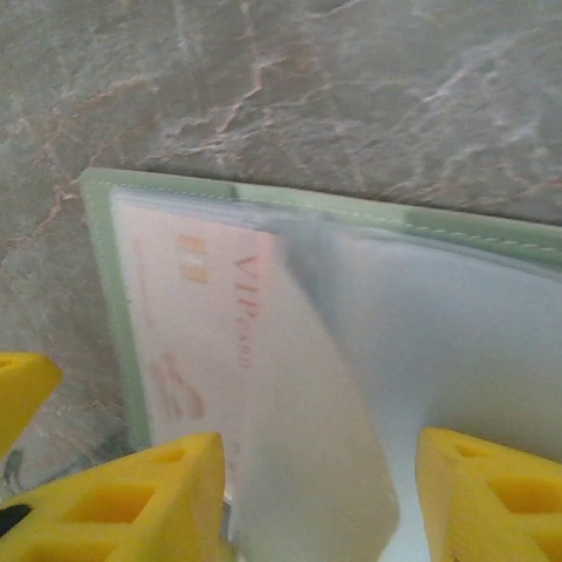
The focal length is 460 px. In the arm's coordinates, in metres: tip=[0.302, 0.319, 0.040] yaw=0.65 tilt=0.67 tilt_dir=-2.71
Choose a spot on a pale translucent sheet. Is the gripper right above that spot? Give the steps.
Pale translucent sheet: pixel (323, 445)
Where the gripper would land: (348, 423)
Error right in the picture ~ -0.007 m
Error up in the picture ~ -0.009 m
Picture right, in the arm's axes = (cos(yaw), sin(yaw)) = (cos(0.65), sin(0.65)) = (0.796, 0.605)
Picture up, in the arm's axes = (-sin(yaw), cos(yaw)) = (-0.605, 0.796)
Move = error right * picture right + error up * picture up = -0.007 * (0.796, 0.605) + (-0.009) * (-0.605, 0.796) = (0.000, -0.011) m
New position = tip + move = (0.302, 0.319) + (0.000, -0.011) = (0.302, 0.308) m
Length of the move = sqrt(0.000**2 + (-0.011)**2) = 0.011 m
Lined up (within 0.02 m)? 0.011 < 0.02, so yes
